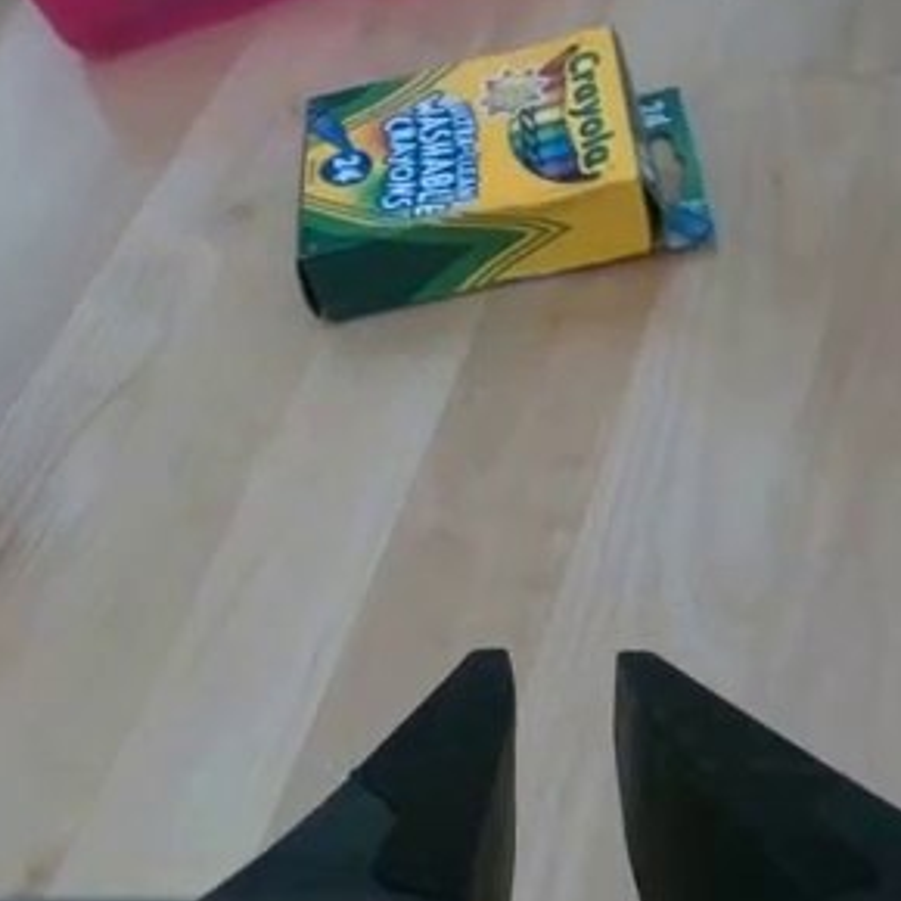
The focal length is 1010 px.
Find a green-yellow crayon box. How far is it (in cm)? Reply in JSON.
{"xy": [498, 172], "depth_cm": 27.8}
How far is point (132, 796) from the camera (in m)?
0.237
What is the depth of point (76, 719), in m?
0.251
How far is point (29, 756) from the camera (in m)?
0.249
